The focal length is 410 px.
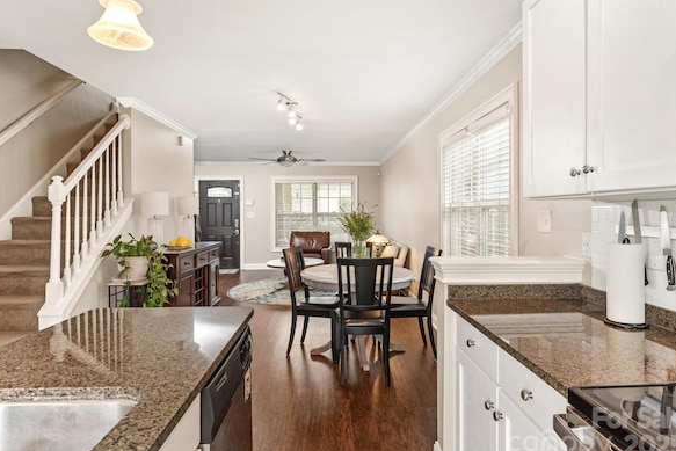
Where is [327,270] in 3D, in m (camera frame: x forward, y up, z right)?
(3.96, -0.43, -0.10)

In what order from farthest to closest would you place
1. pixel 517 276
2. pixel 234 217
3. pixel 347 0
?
pixel 234 217, pixel 347 0, pixel 517 276

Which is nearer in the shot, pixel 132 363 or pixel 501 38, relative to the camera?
pixel 132 363

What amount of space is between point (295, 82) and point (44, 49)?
1894mm

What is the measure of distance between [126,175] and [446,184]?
11.0 ft

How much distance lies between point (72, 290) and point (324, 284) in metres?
1.97

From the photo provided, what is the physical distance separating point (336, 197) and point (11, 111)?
6.20 metres

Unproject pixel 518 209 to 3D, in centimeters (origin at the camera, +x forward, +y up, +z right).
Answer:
(270, 11, 119)

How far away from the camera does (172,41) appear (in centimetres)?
286

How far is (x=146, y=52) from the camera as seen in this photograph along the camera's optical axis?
3076 millimetres

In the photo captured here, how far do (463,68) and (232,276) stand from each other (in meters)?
6.26

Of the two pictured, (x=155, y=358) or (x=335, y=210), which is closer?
(x=155, y=358)

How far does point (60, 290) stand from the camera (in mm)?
3100

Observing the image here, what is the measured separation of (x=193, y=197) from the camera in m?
5.49

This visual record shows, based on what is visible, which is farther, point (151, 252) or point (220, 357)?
point (151, 252)

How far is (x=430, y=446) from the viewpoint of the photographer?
221 cm

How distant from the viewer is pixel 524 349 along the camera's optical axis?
4.10 ft

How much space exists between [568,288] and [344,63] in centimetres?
228

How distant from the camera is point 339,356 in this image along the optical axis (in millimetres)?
3398

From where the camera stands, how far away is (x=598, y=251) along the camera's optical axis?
1.85 metres

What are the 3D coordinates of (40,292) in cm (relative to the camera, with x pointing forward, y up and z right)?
(338, -55, -243)

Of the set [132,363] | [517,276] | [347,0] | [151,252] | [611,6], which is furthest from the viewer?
[151,252]

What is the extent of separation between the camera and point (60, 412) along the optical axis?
0.94 m
